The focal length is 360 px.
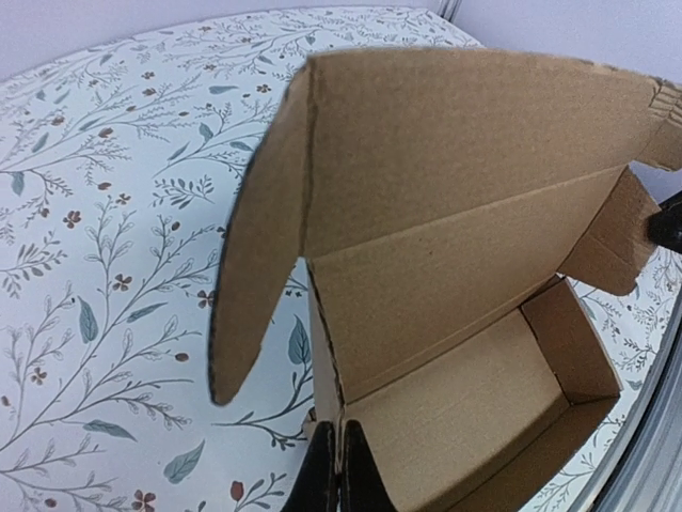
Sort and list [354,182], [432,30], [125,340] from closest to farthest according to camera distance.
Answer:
[354,182] < [125,340] < [432,30]

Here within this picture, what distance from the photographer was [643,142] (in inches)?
5.20

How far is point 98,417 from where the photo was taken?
0.17m

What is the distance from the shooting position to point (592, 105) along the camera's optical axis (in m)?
0.09

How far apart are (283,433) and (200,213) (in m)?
0.17

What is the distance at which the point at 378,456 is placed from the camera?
187 millimetres

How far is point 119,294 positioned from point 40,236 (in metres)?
0.10

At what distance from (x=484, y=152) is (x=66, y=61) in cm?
54.0

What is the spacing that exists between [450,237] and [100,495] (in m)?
0.22

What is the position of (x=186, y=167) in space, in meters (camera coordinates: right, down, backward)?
(-0.130, -0.074, -0.280)

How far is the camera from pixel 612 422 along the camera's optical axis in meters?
0.22

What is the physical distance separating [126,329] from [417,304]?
7.07 inches

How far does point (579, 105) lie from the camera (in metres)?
0.08

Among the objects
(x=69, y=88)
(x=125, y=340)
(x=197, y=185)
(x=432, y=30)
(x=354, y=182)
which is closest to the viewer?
(x=354, y=182)

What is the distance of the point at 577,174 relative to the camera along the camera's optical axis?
0.381 feet

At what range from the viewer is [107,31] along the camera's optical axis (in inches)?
14.62

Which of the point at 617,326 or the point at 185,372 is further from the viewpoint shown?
the point at 617,326

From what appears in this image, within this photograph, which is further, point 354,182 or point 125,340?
point 125,340

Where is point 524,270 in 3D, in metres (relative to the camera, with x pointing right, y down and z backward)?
(0.096, 0.008, -0.173)

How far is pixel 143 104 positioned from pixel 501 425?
42.4cm

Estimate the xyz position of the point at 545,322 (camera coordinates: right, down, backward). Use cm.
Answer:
(14.4, 4.7, -22.5)

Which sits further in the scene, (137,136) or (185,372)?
(137,136)

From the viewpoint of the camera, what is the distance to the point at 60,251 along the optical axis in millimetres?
215
